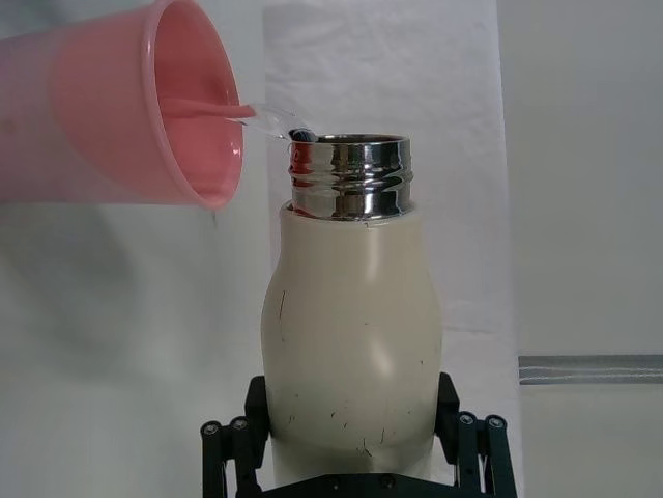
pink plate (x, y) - not found
